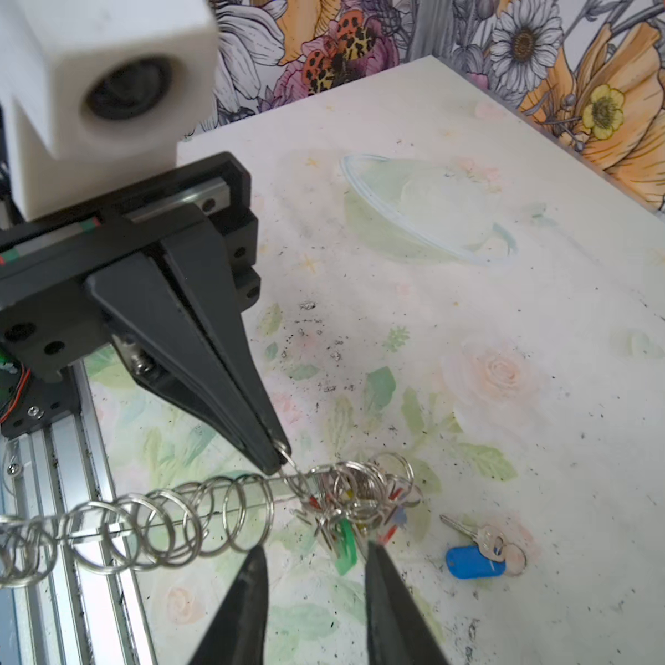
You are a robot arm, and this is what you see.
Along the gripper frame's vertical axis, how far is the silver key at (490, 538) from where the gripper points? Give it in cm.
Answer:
For the arm to point straight at the silver key at (490, 538), its up/down shift in the gripper's frame is 18 cm down.
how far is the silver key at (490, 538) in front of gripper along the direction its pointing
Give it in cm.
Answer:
15 cm ahead.
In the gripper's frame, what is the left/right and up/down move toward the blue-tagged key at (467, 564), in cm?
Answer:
The alignment correction needed for the blue-tagged key at (467, 564) in gripper coordinates is 12 cm right and 19 cm down.
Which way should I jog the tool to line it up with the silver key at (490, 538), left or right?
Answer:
Should be right.
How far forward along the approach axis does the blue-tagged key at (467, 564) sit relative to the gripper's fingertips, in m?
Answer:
I'd say 0.13 m.
